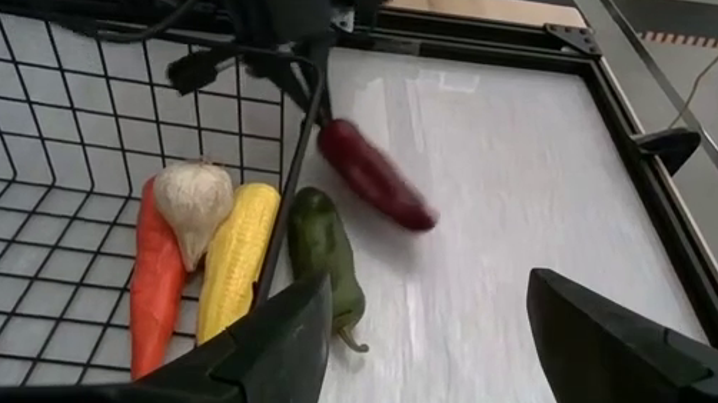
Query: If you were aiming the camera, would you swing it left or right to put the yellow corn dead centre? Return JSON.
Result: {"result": "left"}
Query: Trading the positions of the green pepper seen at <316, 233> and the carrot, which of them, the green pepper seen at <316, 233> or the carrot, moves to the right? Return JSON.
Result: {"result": "the carrot"}
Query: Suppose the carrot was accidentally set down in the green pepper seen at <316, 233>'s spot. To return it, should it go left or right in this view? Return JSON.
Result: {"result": "left"}
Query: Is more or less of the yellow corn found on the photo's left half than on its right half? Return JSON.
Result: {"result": "more"}
